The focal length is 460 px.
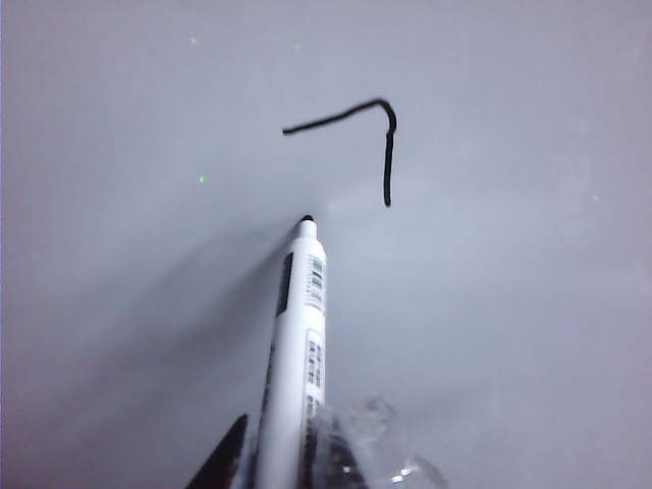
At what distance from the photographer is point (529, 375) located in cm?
18.7

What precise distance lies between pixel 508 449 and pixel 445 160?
0.135 metres

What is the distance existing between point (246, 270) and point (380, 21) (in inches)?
4.40

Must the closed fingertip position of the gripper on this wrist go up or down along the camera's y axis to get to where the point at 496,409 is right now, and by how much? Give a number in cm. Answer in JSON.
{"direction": "down", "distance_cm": 3.3}

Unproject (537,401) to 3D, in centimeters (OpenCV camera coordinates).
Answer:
(8.4, 6.5, 19.1)

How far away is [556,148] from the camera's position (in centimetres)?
14.7

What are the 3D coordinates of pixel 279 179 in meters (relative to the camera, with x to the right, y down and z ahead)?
(-0.020, -0.025, 0.180)

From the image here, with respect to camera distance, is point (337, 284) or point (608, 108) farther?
point (337, 284)

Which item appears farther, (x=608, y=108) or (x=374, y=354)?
(x=374, y=354)

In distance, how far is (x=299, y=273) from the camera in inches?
5.82

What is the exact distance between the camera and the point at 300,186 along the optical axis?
0.179 metres

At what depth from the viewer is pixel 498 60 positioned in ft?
0.464

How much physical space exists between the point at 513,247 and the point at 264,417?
10.7 cm

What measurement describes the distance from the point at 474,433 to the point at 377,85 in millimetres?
154

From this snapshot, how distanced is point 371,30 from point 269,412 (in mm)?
117

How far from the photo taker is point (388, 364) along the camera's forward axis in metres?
0.202

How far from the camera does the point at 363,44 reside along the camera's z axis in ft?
0.493

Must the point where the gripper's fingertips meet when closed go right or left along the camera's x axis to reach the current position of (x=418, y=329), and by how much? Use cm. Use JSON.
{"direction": "right", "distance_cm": 4.5}

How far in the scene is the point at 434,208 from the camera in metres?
0.167

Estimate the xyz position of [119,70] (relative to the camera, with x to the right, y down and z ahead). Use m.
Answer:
(-0.081, -0.066, 0.178)

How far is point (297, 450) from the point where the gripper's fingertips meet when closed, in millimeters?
6

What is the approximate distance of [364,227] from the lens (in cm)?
17.9

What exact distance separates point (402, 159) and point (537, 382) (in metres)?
0.106

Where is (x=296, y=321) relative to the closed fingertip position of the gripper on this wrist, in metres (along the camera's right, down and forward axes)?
(-0.001, -0.015, 0.035)
